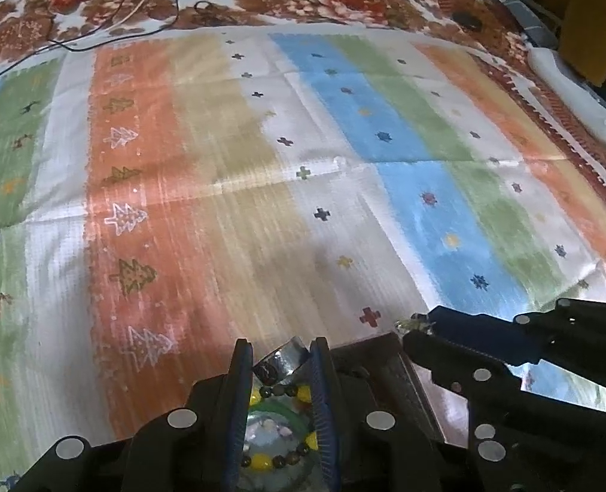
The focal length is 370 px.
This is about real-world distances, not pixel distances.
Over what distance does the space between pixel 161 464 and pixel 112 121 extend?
453 millimetres

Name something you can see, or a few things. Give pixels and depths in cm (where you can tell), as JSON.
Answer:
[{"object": "silver ring", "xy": [283, 361]}, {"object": "striped mat", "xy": [213, 179], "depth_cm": 37.5}]

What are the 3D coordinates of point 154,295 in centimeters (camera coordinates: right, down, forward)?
(-12.4, 4.0, 28.8)

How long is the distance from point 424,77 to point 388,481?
71.7 cm

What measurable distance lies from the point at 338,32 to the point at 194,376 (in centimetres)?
71.3

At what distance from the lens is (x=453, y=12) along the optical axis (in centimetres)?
87.6

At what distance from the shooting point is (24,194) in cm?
31.5

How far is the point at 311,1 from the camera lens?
2.418ft

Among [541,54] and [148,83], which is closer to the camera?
[148,83]

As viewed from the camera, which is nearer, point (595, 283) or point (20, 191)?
point (20, 191)

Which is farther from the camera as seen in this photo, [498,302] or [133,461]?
[498,302]

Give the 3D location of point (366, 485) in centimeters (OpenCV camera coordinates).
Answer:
(1.4, 4.8, 6.2)

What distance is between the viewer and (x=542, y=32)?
0.893m

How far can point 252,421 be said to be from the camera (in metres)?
0.242

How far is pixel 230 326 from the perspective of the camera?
28.9 centimetres

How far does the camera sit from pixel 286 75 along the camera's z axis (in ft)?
1.727

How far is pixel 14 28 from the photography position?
50.7 cm

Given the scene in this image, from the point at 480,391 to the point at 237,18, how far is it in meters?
0.765
